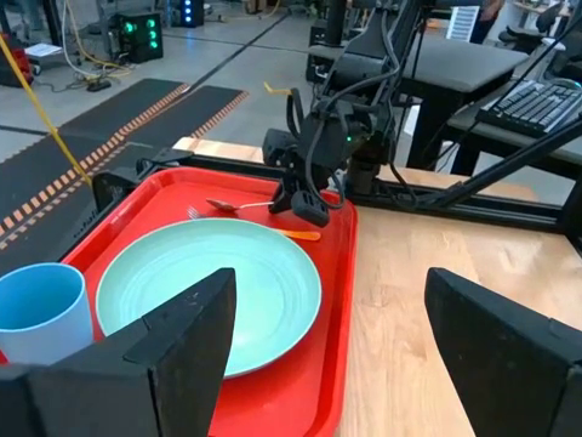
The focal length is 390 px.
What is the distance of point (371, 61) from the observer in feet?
1.593

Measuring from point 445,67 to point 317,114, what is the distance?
0.664 meters

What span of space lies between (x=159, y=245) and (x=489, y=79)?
86.2 centimetres

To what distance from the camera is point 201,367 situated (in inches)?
3.08

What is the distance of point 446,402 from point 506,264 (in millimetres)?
278

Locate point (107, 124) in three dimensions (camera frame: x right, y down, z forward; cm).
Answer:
(-133.9, -68.5, 288.3)

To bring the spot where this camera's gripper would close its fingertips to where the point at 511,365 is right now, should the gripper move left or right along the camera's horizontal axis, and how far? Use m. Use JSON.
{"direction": "right", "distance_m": 0.028}

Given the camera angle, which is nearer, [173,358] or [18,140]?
[173,358]

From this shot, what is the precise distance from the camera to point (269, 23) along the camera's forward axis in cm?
614.3

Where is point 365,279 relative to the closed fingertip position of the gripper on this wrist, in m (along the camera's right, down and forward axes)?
(0.088, 0.062, 0.416)

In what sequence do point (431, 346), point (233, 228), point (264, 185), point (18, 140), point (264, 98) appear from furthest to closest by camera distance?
point (264, 98) → point (18, 140) → point (264, 185) → point (233, 228) → point (431, 346)

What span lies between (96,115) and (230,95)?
1.164 meters

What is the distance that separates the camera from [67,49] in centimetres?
400.7

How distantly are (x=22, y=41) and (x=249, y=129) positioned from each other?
2.685m

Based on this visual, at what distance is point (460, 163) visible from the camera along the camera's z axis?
0.957 m

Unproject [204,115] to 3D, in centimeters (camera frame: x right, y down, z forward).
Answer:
(-68.9, -81.7, 315.4)

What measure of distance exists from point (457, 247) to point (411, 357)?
24.0 centimetres

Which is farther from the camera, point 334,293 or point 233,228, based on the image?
point 233,228

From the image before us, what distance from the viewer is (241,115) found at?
3.206 m

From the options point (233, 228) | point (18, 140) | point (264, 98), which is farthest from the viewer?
point (264, 98)

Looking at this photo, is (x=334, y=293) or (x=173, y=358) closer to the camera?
(x=173, y=358)

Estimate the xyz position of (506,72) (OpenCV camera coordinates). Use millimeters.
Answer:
(573, -388, 1032)

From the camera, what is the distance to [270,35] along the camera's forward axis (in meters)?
5.550

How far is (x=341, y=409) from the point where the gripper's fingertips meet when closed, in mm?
288

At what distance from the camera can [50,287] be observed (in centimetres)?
35.7

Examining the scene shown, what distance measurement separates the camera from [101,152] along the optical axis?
253.3 cm

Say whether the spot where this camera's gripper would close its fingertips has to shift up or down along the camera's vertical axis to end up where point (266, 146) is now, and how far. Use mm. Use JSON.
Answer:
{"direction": "up", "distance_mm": 117}
